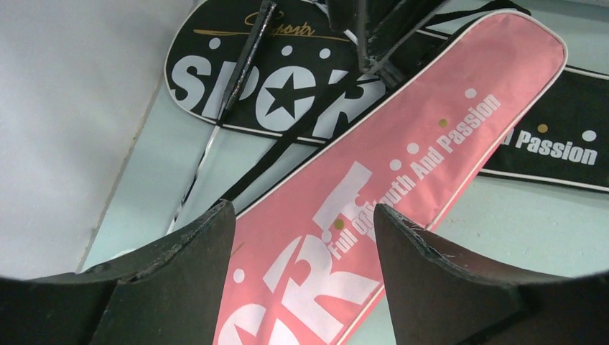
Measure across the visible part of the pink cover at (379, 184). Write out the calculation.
True span ≈ 14.0 cm
Edge pixels: (331, 145), (432, 227)
Span in the image = √((432 − 331)² + (227 − 145)²) = 130 px
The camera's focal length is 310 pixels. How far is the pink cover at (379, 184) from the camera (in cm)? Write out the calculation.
Depth = focal length × true span ÷ span in the image = 310 × 14.0 ÷ 130 = 33.4 cm
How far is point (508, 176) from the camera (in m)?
0.326
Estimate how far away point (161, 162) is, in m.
0.509
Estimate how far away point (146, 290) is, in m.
0.069
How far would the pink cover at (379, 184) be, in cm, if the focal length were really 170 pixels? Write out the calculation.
Depth = focal length × true span ÷ span in the image = 170 × 14.0 ÷ 130 = 18.3 cm
